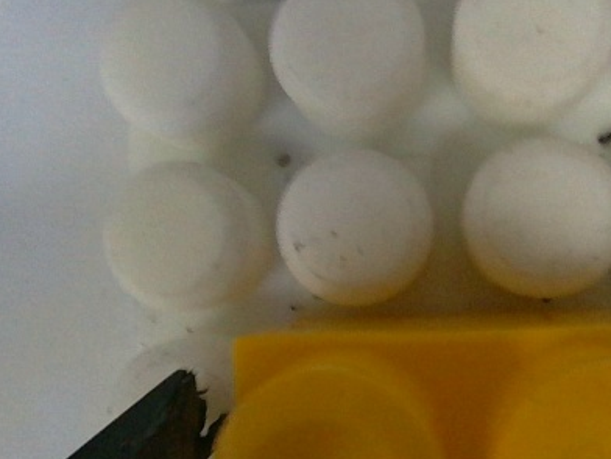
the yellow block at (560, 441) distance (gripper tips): 40 millimeters
